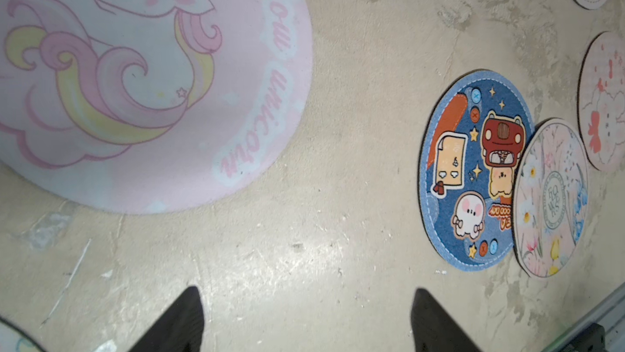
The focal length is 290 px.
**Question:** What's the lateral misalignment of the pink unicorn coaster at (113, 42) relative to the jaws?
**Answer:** 10.1cm left, roughly.

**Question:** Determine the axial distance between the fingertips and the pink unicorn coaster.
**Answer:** It's 8.7cm.

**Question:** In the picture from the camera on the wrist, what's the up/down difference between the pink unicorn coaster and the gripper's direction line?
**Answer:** 6.3cm up in the wrist view.

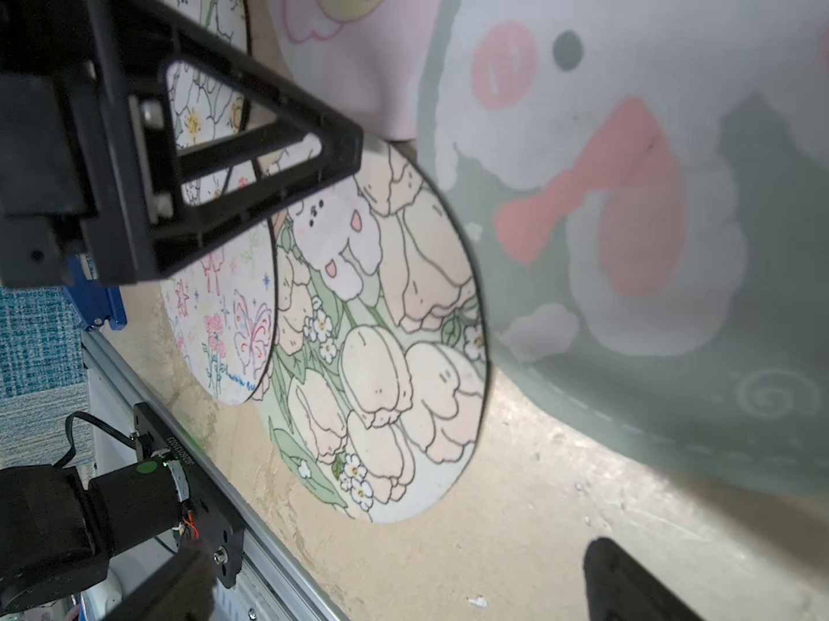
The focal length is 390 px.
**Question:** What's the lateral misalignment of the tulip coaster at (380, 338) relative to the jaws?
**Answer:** 1.0cm left, roughly.

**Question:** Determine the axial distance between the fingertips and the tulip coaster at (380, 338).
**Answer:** It's 9.9cm.

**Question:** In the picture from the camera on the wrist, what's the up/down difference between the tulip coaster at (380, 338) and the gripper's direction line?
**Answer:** 1.1cm up in the wrist view.

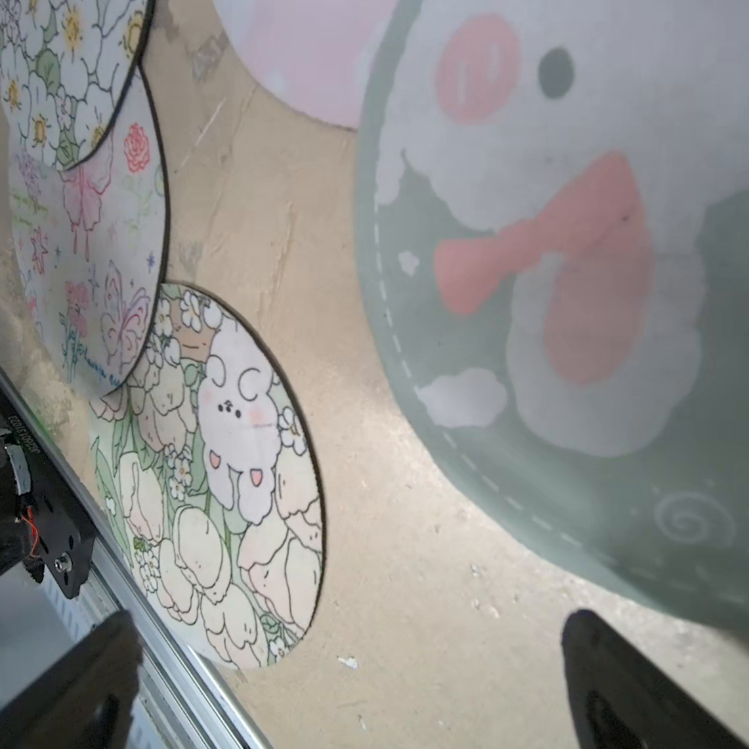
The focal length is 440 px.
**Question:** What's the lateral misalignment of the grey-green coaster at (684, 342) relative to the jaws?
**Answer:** 7.3cm right, roughly.

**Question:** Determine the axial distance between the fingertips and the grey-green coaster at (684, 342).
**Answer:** It's 3.0cm.

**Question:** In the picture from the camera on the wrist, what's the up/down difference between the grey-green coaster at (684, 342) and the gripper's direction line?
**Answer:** 5.3cm up in the wrist view.

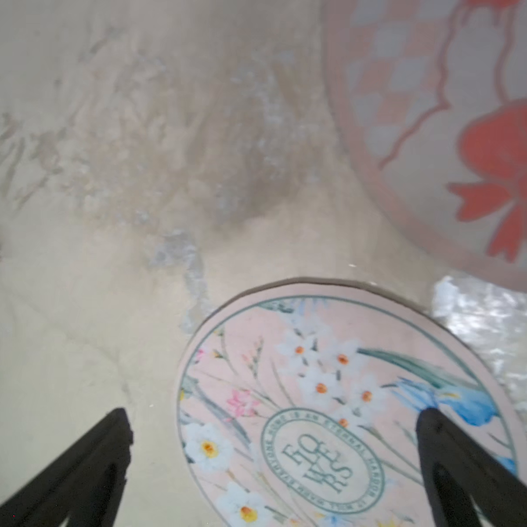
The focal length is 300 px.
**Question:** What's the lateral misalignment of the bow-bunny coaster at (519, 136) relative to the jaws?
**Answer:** 8.3cm right, roughly.

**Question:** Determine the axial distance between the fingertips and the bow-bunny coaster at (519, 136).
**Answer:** It's 4.6cm.

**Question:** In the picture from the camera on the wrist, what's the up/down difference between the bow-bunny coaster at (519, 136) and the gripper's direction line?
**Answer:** 7.8cm up in the wrist view.

